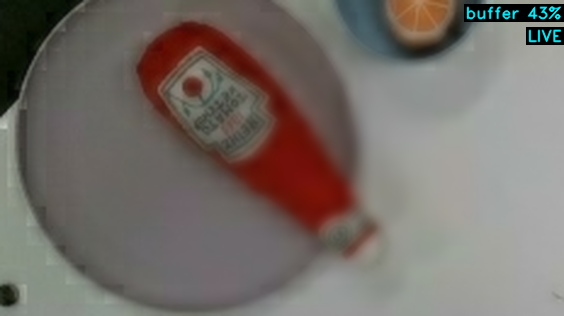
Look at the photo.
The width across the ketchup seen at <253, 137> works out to 6.0 cm.
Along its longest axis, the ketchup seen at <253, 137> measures 21.4 cm.
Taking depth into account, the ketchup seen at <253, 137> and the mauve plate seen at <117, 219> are 11.7 cm apart.
